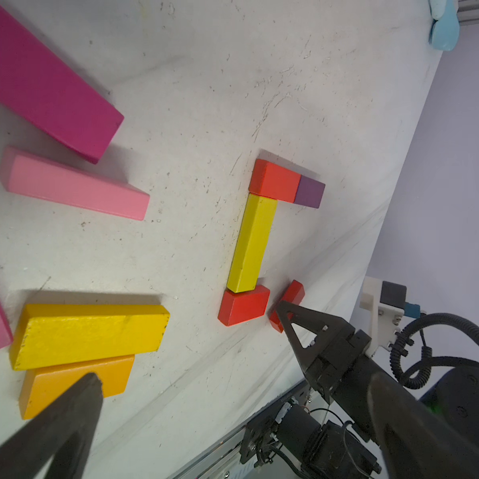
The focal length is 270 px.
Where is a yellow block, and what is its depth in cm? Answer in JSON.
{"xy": [62, 333], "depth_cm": 15.2}
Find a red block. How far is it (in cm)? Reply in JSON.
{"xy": [243, 306], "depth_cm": 27.4}
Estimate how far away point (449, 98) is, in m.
0.56
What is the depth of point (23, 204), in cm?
13.4
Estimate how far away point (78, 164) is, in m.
0.14
